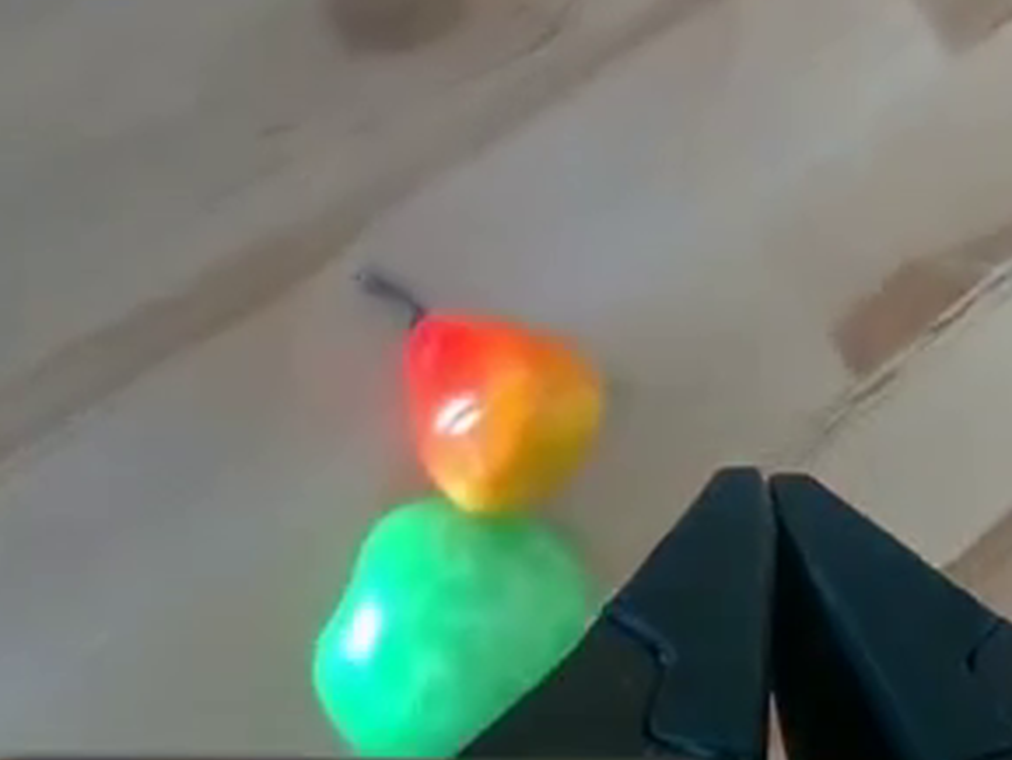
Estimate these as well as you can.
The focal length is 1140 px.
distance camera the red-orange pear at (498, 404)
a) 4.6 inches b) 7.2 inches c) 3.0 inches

b

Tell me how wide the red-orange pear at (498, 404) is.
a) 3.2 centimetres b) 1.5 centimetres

a

